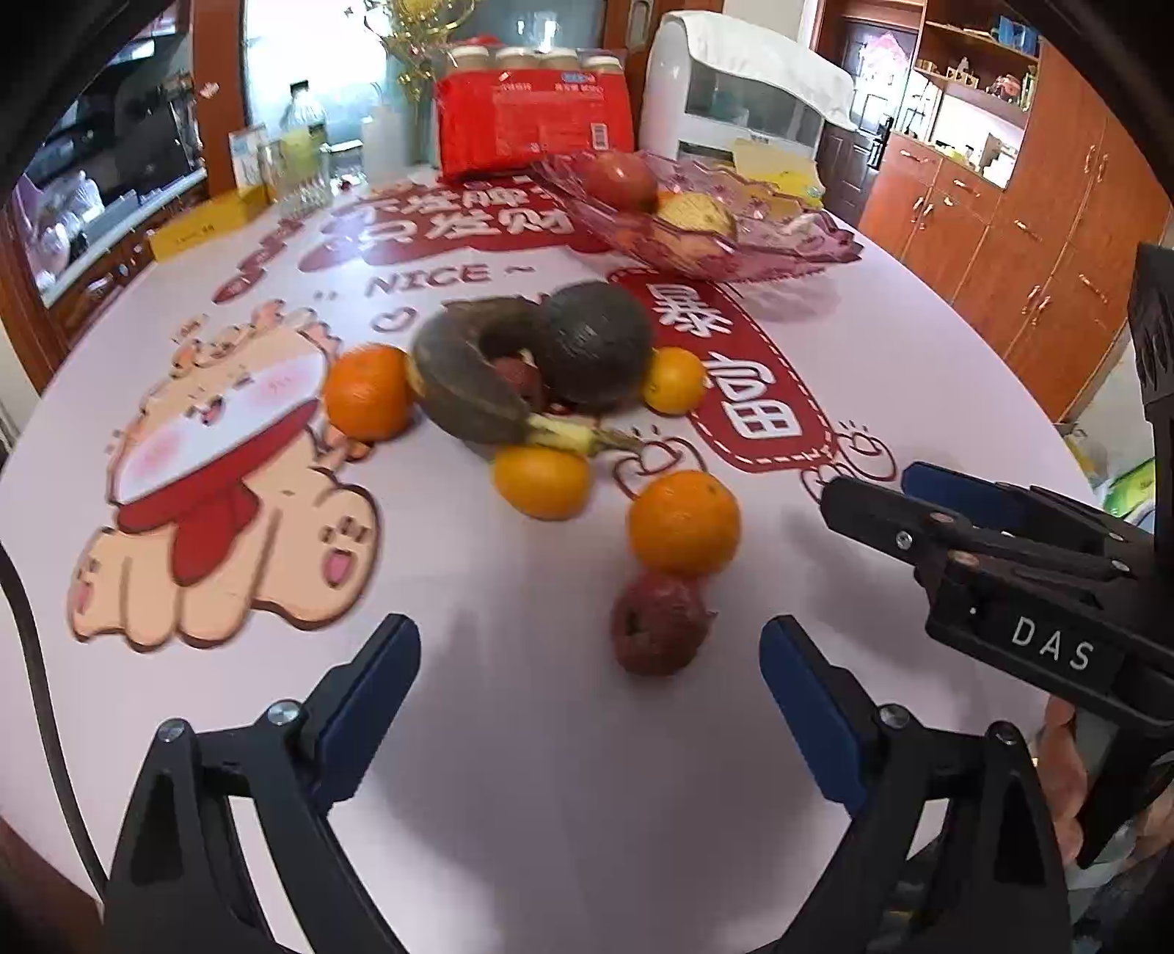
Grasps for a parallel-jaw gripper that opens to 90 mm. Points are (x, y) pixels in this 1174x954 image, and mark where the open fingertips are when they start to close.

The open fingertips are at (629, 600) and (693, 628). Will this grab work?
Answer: No

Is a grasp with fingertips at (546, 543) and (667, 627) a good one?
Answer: No

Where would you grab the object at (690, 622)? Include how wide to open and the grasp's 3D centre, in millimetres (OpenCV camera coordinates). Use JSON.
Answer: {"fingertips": [[586, 594], [712, 680]], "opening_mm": 53, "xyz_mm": [22, 47, 145]}

